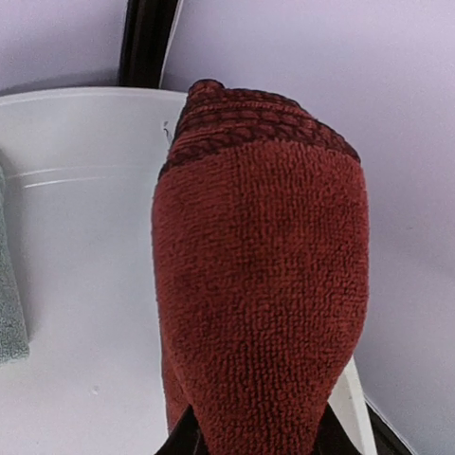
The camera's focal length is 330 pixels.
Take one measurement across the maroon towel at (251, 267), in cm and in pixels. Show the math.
Actual size ≈ 5.0 cm
Edges: (155, 267), (367, 267)
Apparent size = 367 − 155 = 212 px
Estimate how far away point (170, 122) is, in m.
0.215
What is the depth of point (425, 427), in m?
0.242
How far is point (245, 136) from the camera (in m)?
0.071
